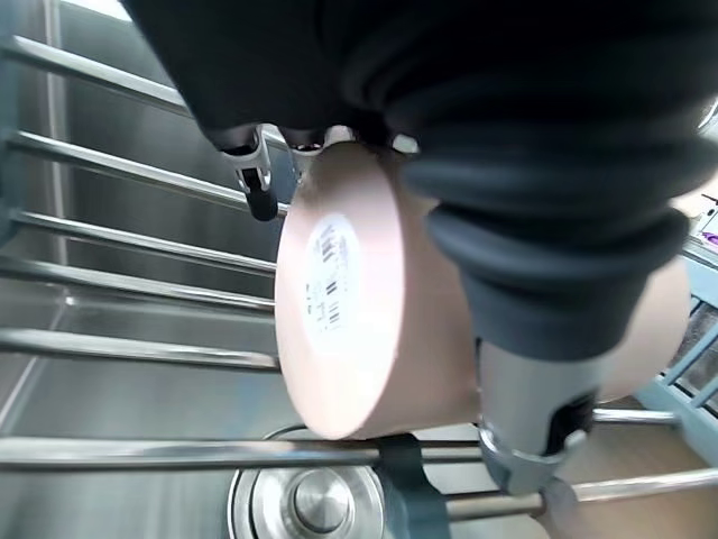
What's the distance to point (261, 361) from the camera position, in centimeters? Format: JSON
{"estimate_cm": 17.0}
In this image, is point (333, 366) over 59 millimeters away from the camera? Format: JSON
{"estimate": true}
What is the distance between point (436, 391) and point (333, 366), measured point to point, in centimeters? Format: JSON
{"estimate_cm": 3.2}
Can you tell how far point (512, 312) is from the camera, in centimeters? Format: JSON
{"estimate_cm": 6.7}
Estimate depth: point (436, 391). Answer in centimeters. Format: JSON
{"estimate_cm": 9.7}
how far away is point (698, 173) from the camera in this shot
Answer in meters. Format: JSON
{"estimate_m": 0.052}
